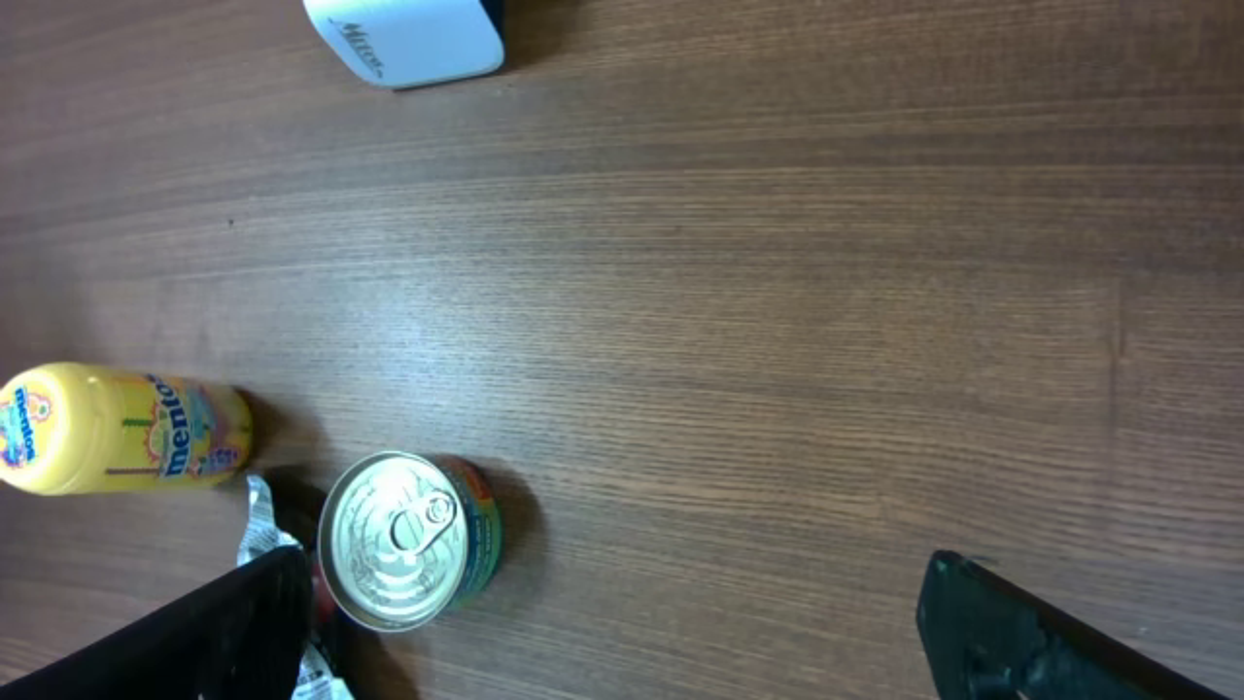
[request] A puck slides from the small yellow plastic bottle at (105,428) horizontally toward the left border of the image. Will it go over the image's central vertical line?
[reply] no
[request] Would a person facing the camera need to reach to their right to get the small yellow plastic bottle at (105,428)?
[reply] yes
